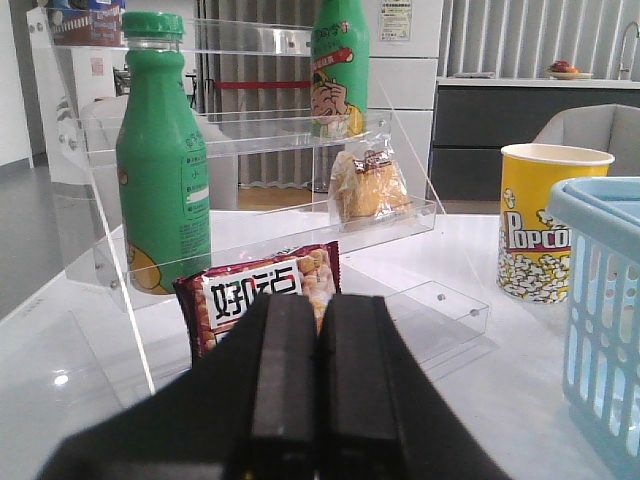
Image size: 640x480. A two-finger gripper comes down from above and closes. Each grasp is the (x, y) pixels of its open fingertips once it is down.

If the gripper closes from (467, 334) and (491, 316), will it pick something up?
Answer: Yes

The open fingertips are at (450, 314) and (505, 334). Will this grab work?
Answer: Yes

